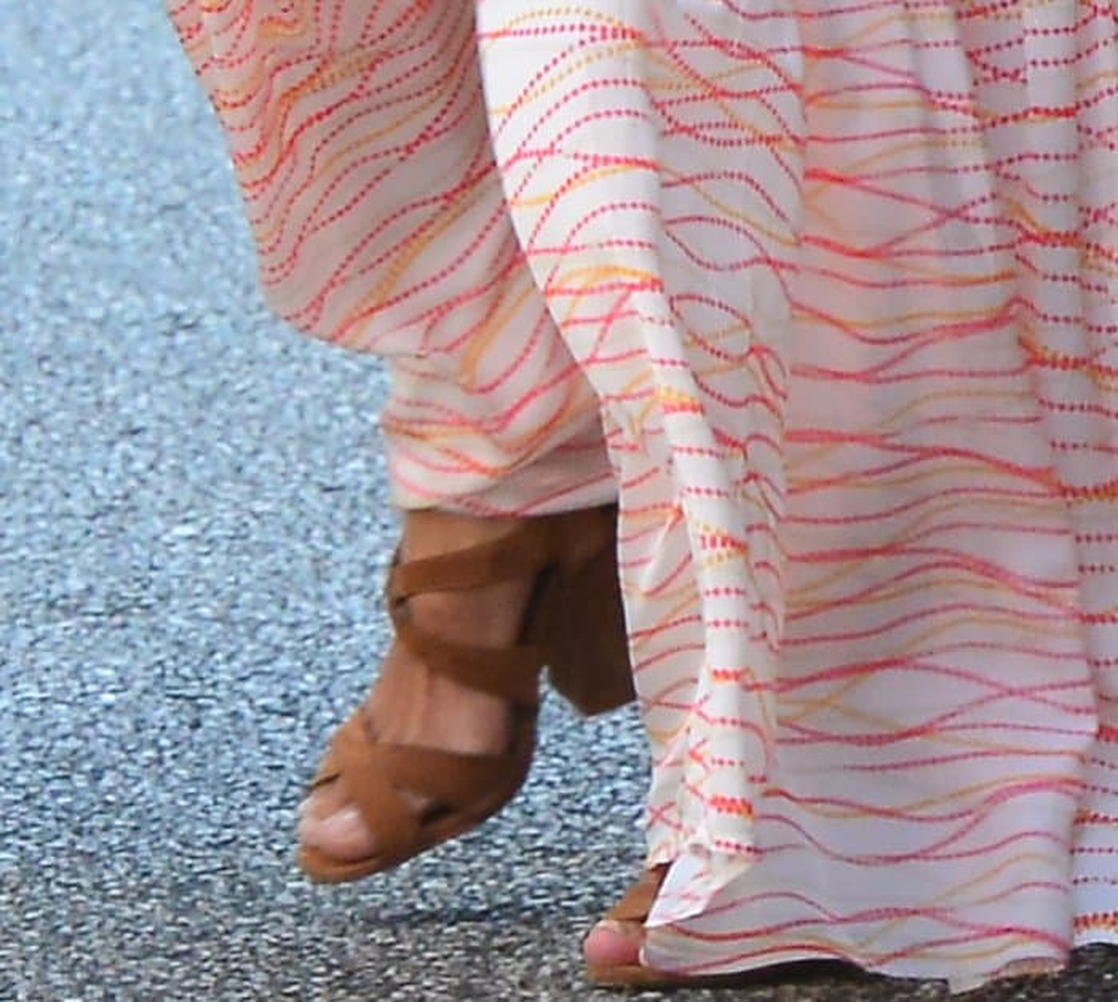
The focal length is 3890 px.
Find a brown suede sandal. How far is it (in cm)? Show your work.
Pixel: (510, 675)
Endpoints: (337, 879), (615, 508)
Apparent size = √((615 - 337)² + (879 - 508)²) = 464 px
Physical size ≈ 21.5 cm
Distance = focal length · physical size / apparent size = 3890 · 21.5 / 464 = 180.2 cm
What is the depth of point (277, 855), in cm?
193.9
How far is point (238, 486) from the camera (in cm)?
233.3
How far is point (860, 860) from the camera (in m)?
1.74
